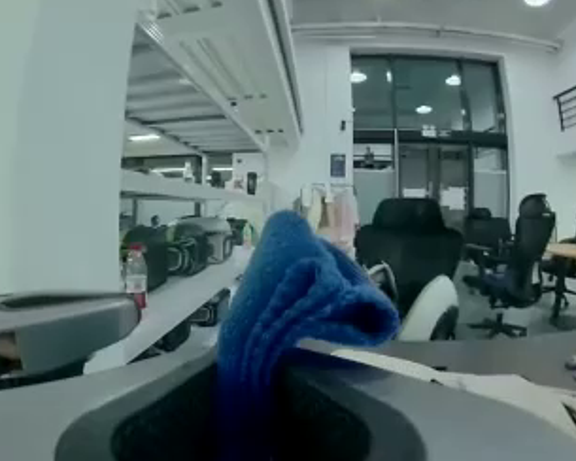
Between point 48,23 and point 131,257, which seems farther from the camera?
point 131,257

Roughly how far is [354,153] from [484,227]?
2.784 m

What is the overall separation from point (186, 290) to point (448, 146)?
19.658ft

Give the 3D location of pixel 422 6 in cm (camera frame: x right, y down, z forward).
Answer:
(286.1, -440.0, 458.5)

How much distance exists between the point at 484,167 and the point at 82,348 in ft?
22.287

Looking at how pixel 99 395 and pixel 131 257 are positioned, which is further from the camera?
pixel 131 257

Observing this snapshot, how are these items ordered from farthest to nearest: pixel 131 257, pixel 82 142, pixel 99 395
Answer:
pixel 131 257
pixel 82 142
pixel 99 395

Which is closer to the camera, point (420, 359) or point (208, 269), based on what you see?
point (420, 359)

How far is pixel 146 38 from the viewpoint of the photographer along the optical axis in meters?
0.609

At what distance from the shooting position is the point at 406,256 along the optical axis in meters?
1.358

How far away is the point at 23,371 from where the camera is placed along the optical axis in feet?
0.338

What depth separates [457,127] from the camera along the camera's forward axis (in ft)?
17.512

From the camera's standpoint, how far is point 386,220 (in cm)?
144.3

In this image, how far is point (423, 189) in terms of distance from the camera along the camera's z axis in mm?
5537

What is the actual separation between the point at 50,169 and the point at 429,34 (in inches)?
273.41

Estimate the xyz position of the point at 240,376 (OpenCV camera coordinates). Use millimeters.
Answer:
(-15, 49, 89)

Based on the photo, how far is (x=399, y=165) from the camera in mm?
5559

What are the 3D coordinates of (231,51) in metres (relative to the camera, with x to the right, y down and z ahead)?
(-0.528, -1.779, 2.475)

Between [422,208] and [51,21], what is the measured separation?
58.77 inches

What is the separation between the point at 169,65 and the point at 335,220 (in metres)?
4.773

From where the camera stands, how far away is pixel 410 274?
1.331 meters

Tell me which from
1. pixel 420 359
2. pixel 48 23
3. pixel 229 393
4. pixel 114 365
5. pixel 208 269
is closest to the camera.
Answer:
pixel 229 393

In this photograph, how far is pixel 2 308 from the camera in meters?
0.112
